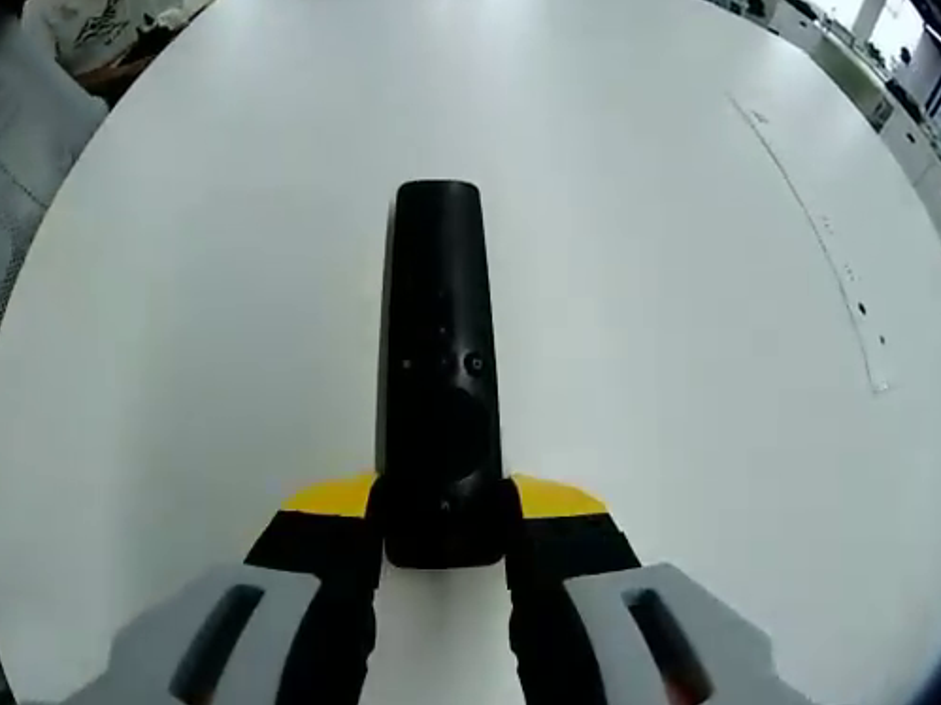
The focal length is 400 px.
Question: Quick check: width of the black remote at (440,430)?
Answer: 3.9 centimetres.

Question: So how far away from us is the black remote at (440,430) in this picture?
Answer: 12.2 centimetres.

